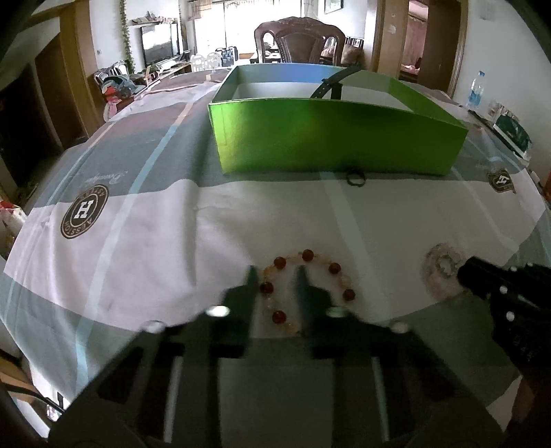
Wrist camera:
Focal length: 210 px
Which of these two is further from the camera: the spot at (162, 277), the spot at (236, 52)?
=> the spot at (236, 52)
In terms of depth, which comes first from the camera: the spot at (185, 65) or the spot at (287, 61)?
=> the spot at (287, 61)
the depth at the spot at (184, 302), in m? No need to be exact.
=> 0.12 meters
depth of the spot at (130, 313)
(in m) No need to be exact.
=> 0.11 meters
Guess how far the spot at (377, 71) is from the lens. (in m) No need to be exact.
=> 1.68 meters
